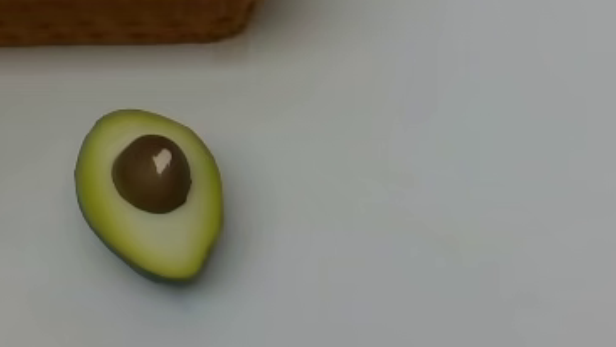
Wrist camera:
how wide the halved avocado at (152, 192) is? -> 0.073 meters.
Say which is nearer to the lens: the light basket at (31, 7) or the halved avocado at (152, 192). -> The halved avocado.
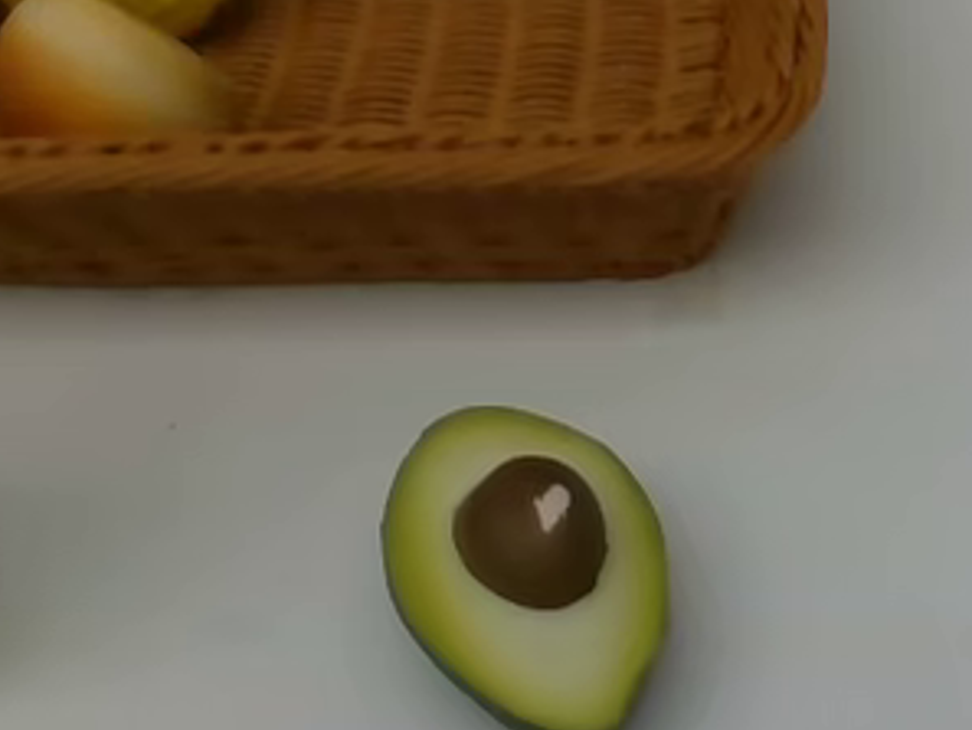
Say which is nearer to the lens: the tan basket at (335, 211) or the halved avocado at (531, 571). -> The halved avocado.
